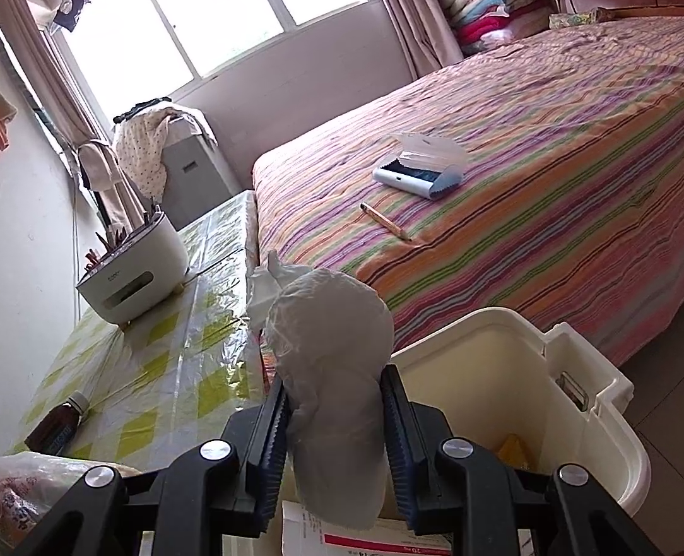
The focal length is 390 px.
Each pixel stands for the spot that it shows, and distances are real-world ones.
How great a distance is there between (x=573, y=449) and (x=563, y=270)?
0.271 m

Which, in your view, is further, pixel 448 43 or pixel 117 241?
pixel 448 43

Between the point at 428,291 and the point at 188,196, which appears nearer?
the point at 428,291

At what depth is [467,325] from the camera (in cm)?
25.6

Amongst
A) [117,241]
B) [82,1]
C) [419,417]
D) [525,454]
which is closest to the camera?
[419,417]

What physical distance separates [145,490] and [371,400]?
0.212 feet

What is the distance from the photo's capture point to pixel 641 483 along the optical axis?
0.114m

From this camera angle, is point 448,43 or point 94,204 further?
point 448,43

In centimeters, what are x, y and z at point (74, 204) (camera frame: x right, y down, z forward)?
(-122.4, -33.7, 144.9)

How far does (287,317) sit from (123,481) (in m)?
0.064

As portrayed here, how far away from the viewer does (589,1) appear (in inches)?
54.93

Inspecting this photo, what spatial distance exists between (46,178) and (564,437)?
186.0 cm

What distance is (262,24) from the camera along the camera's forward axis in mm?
2413

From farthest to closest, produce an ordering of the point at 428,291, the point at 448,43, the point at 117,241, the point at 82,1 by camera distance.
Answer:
1. the point at 448,43
2. the point at 82,1
3. the point at 117,241
4. the point at 428,291

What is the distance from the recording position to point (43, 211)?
119.5 cm

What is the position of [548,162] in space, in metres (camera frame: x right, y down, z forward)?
(0.248, -0.138, 0.404)

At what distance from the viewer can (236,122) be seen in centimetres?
260.4

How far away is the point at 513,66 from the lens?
3.318ft

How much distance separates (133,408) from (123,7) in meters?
3.043

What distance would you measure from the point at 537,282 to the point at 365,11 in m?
2.893

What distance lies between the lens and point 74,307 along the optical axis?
1.171 metres

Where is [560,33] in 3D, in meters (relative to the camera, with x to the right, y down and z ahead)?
(1.044, -1.166, 1.362)

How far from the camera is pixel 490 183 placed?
1.353 feet
